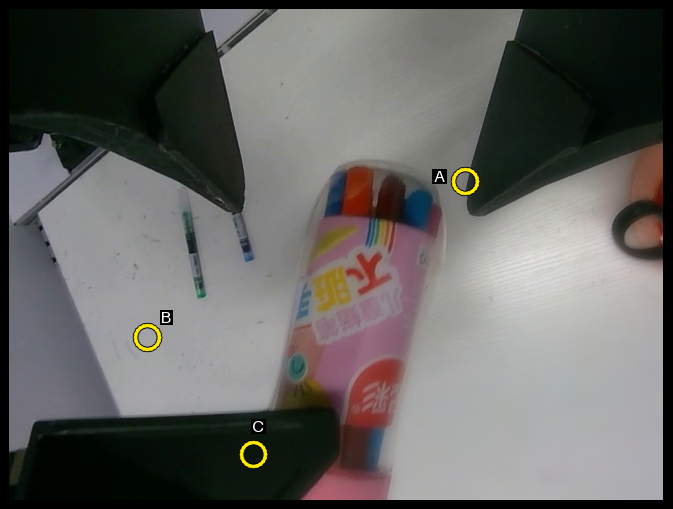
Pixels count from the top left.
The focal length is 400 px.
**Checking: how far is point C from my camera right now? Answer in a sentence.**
The image puts point C at a depth of 10.6 cm.

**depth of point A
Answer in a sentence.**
In this image, the depth of point A is roughly 36.3 cm.

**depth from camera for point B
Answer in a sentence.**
The z-distance from the camera to point B is 58.4 cm.

